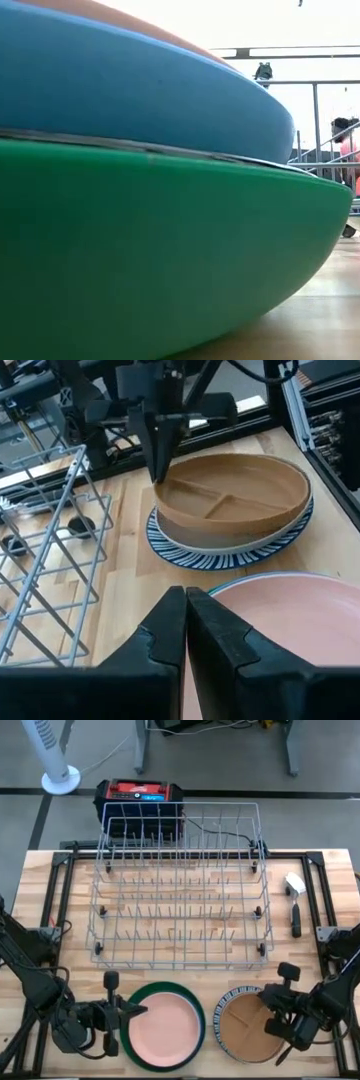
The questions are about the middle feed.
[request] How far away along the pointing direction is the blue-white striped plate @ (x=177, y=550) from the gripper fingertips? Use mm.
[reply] 267mm
